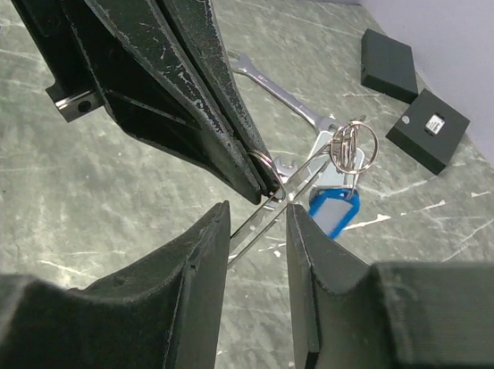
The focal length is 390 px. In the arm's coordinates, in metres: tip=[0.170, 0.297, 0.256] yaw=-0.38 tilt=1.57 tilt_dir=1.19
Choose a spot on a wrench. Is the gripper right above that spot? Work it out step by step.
Wrench: pixel (323, 122)
Where the gripper would land: (176, 364)
Error right in the image ≈ 0.161 m
Error up in the image ≈ 0.342 m
Image right, in the arm's axes = (cos(yaw), sin(yaw)) = (cos(-0.38), sin(-0.38)) = (0.929, -0.371)
Image up, in the arm's axes = (-sin(yaw), cos(yaw)) = (0.371, 0.929)
Move = error right × image right + error up × image up = 0.161 × (0.929, -0.371) + 0.342 × (0.371, 0.929) = (0.276, 0.258) m
Goal = tip + move = (0.170, 0.297) + (0.276, 0.258) = (0.446, 0.555) m
Distance to move = √(0.276² + 0.258²) = 0.378 m
Lined up (within 0.02 m)? 0.378 ≥ 0.02, so no
